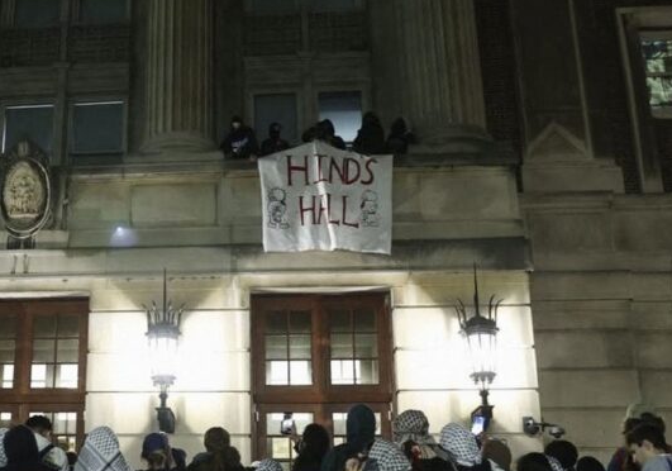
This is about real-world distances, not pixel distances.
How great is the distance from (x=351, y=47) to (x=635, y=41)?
17.9ft

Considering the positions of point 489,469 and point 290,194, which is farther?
point 290,194

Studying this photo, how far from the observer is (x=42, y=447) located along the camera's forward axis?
24.8ft

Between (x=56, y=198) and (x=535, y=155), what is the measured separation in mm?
8302

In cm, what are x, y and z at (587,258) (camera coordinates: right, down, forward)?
(429, 40, 1521)

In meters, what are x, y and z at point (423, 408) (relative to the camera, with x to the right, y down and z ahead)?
(1.27, 2.52, 12.96)

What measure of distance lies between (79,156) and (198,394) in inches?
259

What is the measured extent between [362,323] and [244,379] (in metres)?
2.14

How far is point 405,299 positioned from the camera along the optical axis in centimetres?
1353

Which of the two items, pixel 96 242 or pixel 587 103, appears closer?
pixel 96 242

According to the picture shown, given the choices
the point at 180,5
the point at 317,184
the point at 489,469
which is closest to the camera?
the point at 489,469

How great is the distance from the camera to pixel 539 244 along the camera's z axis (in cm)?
1532

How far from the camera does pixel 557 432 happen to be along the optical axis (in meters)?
9.94

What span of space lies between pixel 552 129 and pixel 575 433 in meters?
5.47

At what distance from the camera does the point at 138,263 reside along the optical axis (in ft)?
44.1

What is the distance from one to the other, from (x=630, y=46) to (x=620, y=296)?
519 cm

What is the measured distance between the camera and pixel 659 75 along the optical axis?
17.3m

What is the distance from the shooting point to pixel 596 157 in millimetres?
16056

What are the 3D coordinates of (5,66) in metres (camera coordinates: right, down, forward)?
(-6.61, -3.38, 17.79)

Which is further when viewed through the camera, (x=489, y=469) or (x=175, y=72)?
(x=175, y=72)

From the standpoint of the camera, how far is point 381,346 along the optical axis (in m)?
13.9

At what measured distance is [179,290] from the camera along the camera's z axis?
13481 millimetres

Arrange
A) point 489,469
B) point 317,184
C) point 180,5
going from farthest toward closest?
point 180,5 → point 317,184 → point 489,469
